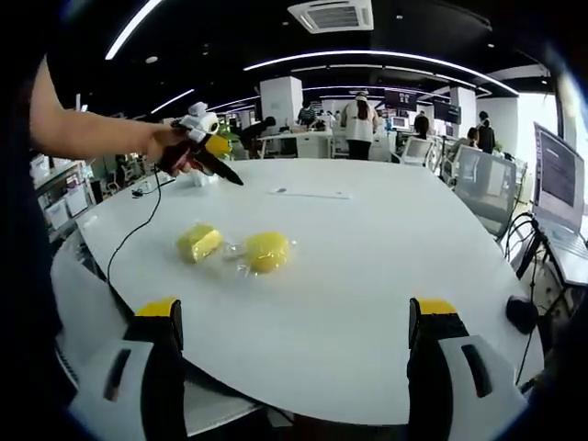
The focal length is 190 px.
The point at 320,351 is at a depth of 195 mm.
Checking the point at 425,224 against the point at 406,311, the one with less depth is the point at 406,311.
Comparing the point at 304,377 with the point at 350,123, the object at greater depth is the point at 350,123.
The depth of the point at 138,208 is 724 mm.
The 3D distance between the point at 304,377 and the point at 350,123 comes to 2746 mm.
